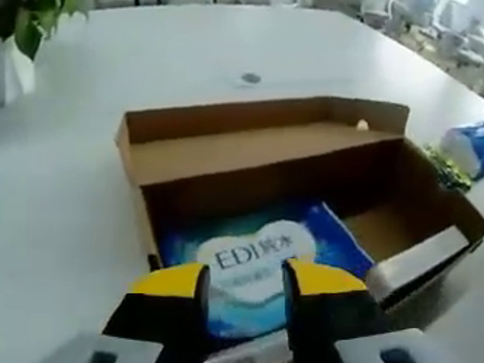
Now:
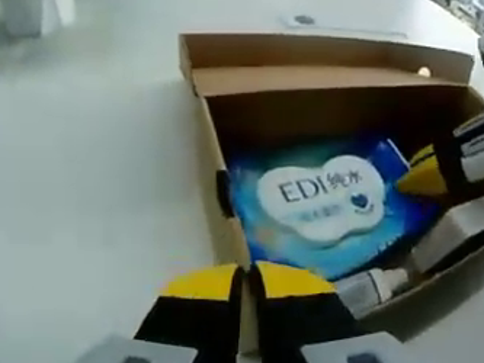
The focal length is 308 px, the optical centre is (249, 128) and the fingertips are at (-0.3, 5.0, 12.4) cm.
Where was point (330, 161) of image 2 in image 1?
[264, 228]
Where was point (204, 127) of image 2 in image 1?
[139, 212]
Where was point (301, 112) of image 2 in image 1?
[230, 189]
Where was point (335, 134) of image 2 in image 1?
[271, 200]
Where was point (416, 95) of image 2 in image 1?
[350, 155]
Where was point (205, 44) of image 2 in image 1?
[147, 121]
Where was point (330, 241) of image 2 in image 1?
[260, 302]
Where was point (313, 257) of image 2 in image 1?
[244, 316]
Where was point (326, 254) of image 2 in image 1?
[256, 313]
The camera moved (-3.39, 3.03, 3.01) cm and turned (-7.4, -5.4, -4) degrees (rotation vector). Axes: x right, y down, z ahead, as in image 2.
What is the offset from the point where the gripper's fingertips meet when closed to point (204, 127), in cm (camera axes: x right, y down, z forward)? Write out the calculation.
Match in image 1: (139, 212)
Lens distortion: too large to triangulate
Depth ≈ 19.5 cm
Right of the camera = (x - centre x) * depth / focal length = (204 - 249) * 19.5 / 308 = -2.8 cm
Down from the camera = (y - centre y) * depth / focal length = (127 - 128) * 19.5 / 308 = -0.1 cm
Offset = (right, down, depth) - fingertips = (-2.8, -0.1, 19.5) - (-0.3, 5.0, 12.4) = (-2.5, -5.1, 7.1) cm
Is that point where the fingertips would close? no
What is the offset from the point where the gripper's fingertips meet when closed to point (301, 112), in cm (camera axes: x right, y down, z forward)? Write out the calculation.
Match in image 1: (230, 189)
Lens distortion: small
Without the rotation = (230, 189) rotated by (7.4, 5.4, 4) degrees = (256, 148)
Disparity in x = 256 - 301 = -45 px
Pixels from centre = 256 - 249 = 7 px
Depth = (focal length * move right - pixels from centre * move ahead) / disparity = (308 * (-3.39) - 7 * 3.01) / (-45) = (-1044.12 - 21.07) / (-45) = -1065.19 / (-45) = 23.7 cm
Right of the camera = (x - centre x) * depth / focal length = (301 - 249) * 23.7 / 308 = 4.0 cm
Down from the camera = (y - centre y) * depth / focal length = (112 - 128) * 23.7 / 308 = -1.2 cm
Offset = (right, down, depth) - fingertips = (4.0, -1.2, 23.7) - (-0.3, 5.0, 12.4) = (4.3, -6.2, 11.3) cm
Is that point where the fingertips would close? no
